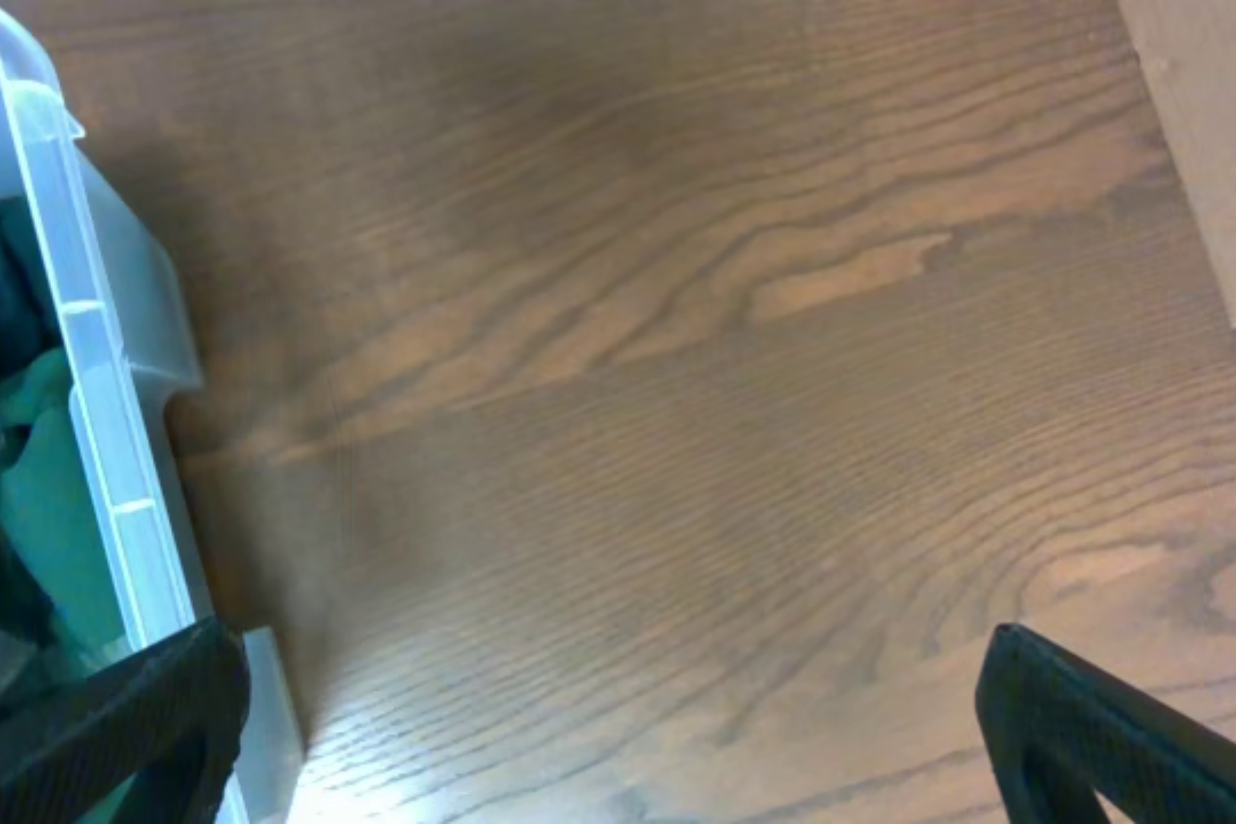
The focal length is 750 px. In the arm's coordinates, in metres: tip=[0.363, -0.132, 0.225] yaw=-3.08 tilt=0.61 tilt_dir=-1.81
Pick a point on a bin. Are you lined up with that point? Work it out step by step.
Bin: pixel (104, 436)
Spot straight below the gripper: (506, 567)
Gap right in the picture ≈ -0.104 m
Gap up in the picture ≈ 0.039 m
Picture right, in the arm's axes = (cos(yaw), sin(yaw)) = (cos(-3.08), sin(-3.08)) = (-0.998, -0.062)
Picture up, in the arm's axes = (-sin(yaw), cos(yaw)) = (0.062, -0.998)
Move = gap right × picture right + gap up × picture up = -0.104 × (-0.998, -0.062) + 0.039 × (0.062, -0.998) = (0.106, -0.032) m
Target = tip + move = (0.363, -0.132) + (0.106, -0.032) = (0.469, -0.164) m
Distance to move = √(0.106² + (-0.032)²) = 0.111 m
Lined up (within 0.02 m)? 0.111 ≥ 0.02, so no
